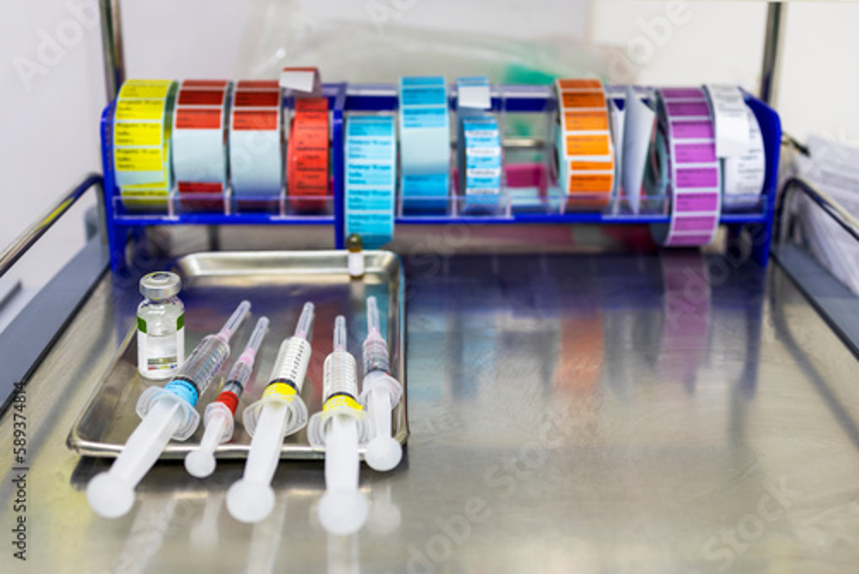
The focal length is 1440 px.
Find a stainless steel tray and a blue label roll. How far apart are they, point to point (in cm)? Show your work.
Stainless steel tray: pixel (280, 306), depth ≈ 96.5 cm
Blue label roll: pixel (425, 145), depth ≈ 99.7 cm
Gap in the image plane ≈ 14.7 cm
Depth gap = 99.7 - 96.5 = 3.2 cm
Distance = √(gap in the image plane² + depth gap²) = √(14.7² + 3.2²) = 15.0 cm
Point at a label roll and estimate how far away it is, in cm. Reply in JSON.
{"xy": [688, 167], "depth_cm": 101.3}
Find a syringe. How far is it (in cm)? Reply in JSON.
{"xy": [162, 421], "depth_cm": 77.4}
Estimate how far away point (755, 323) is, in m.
0.960
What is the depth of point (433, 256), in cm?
107.5
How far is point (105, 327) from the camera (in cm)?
94.2
